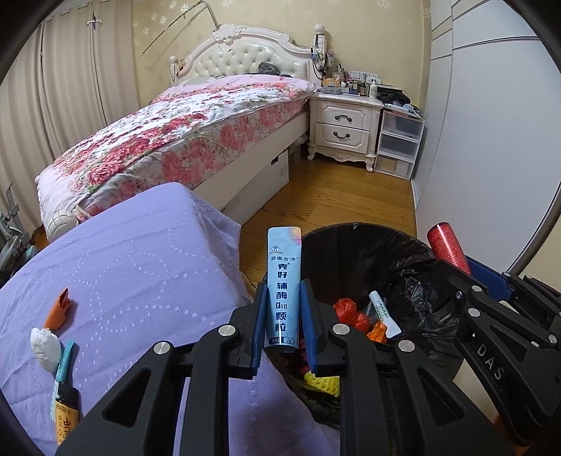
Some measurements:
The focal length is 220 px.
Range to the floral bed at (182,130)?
~23 inches.
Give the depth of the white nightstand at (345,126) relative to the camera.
~54 inches.
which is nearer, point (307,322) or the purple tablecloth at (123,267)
Point (307,322).
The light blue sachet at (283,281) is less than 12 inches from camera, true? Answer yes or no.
Yes.
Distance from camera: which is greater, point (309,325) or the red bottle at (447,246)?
The red bottle at (447,246).
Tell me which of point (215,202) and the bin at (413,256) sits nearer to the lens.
The bin at (413,256).
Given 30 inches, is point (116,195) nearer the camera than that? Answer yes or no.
Yes.
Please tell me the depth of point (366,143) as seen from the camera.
~55 inches.
